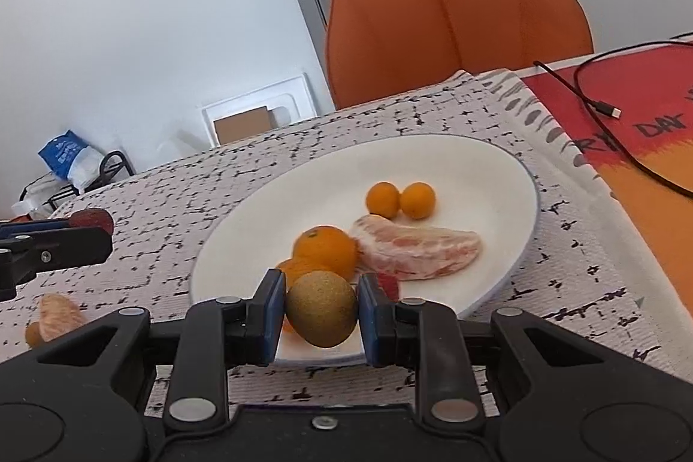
Does the small round yellow-brown fruit near (320,304) measure less than 4 cm from side to side? Answer yes or no.

yes

What's the camera depth reading for the small round yellow-brown fruit near (320,304)? A rough figure will do.

about 12 cm

